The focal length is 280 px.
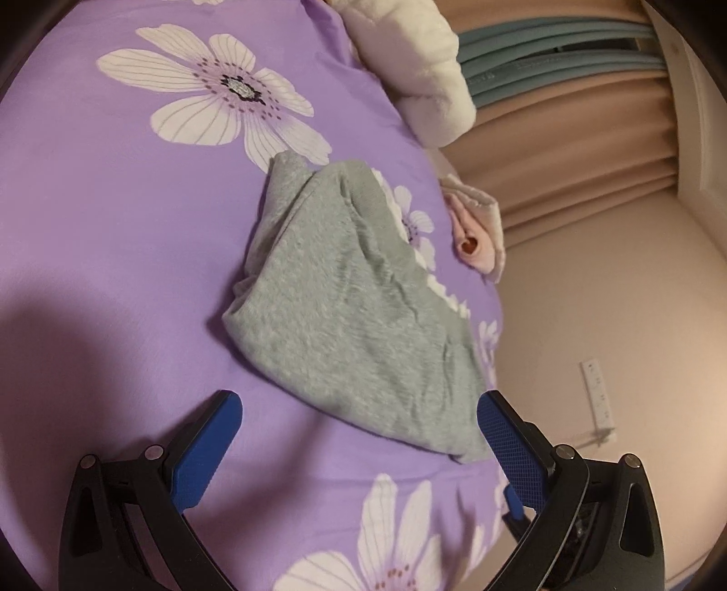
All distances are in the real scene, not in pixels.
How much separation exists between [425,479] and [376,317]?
6.45 inches

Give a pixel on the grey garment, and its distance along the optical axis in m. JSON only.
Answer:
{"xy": [359, 318], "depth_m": 0.194}

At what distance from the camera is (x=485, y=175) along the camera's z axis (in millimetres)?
1245

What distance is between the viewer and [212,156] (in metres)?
0.13

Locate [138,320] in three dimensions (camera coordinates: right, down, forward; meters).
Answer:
(-0.082, 0.003, 0.079)

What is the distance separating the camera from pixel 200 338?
0.331ft

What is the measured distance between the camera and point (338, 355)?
0.528ft

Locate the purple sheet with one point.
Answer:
(114, 237)

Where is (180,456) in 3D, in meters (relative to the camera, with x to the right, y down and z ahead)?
(-0.053, 0.042, 0.060)

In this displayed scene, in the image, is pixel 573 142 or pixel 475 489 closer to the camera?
pixel 475 489

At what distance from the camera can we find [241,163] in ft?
0.51

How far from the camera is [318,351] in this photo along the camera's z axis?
14.8 centimetres

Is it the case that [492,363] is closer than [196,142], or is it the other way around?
[196,142]

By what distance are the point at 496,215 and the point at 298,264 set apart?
620 millimetres

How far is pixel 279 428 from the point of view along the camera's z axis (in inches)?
4.74

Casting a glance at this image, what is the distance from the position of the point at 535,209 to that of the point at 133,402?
180.0cm

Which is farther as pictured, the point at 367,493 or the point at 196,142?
the point at 367,493

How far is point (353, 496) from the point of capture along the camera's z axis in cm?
14.3

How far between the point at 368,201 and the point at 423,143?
1.232 ft
